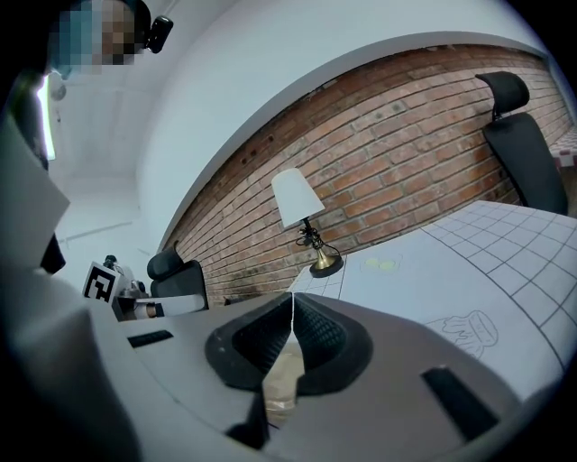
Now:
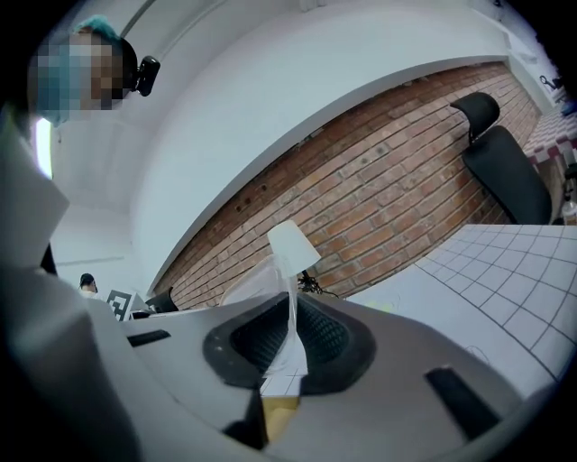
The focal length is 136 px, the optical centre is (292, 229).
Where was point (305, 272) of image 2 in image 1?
[307, 222]
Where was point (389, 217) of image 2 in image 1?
[399, 176]
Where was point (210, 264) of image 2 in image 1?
[215, 219]
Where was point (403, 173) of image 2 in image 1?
[419, 134]
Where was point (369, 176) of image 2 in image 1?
[382, 132]
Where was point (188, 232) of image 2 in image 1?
[194, 187]
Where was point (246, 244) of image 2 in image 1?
[251, 197]
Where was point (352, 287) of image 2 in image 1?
[354, 245]
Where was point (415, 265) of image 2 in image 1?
[421, 230]
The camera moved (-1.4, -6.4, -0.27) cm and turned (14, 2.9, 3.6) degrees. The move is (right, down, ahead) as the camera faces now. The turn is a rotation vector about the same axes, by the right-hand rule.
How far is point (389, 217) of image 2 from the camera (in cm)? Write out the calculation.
Same point in image 1: (399, 176)
Lens distortion: too large to triangulate
Depth by eye ≈ 47.0 cm
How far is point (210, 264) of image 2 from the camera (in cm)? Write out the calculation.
Same point in image 1: (215, 219)
Lens distortion: too large to triangulate
Depth by eye ≈ 84.6 cm
